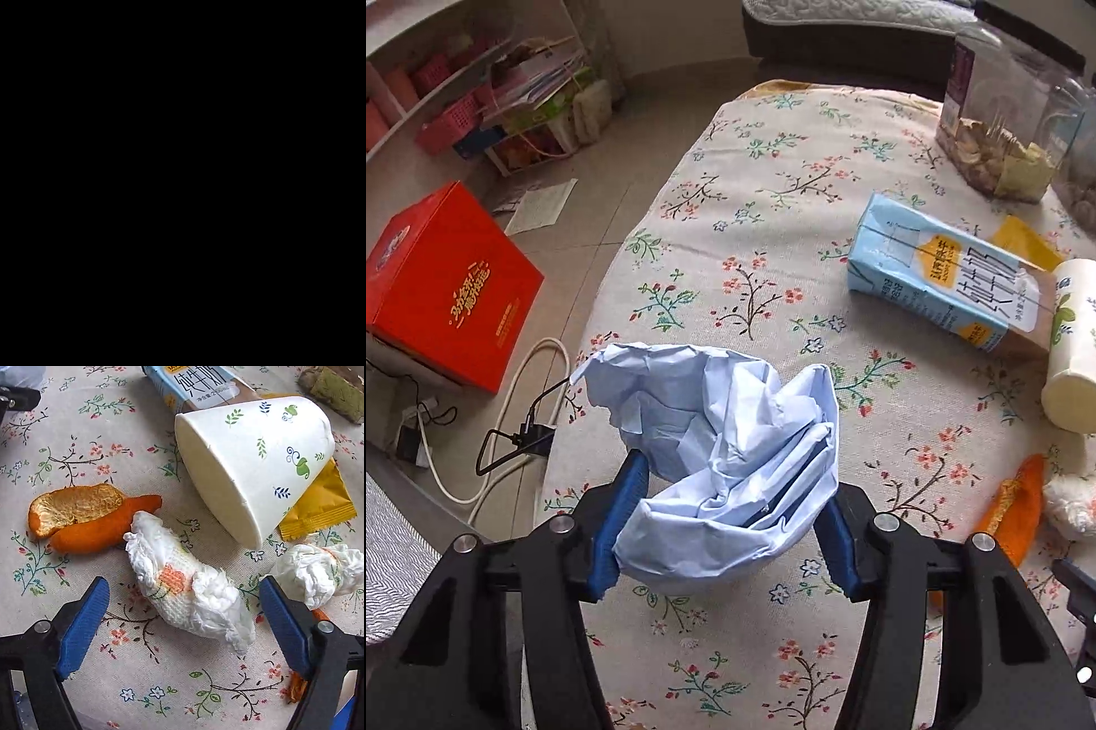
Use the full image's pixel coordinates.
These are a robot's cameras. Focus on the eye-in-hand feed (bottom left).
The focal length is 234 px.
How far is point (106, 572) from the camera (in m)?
0.136
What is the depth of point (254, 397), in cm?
13.4
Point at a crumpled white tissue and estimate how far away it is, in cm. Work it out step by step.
Pixel: (189, 591)
Edge pixels: (161, 617), (205, 564)
Span in pixels = √((205 − 161)² + (617 − 564)²) = 69 px
Actual span ≈ 3.5 cm
Depth = focal length × actual span ÷ span in pixels = 234 × 3.5 ÷ 69 = 11.9 cm
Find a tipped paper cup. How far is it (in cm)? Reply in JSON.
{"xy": [254, 463], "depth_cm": 10.0}
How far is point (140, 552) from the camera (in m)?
0.114
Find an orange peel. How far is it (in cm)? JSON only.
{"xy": [87, 519], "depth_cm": 13.9}
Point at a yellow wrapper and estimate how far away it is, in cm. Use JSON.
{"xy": [318, 504], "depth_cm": 14.3}
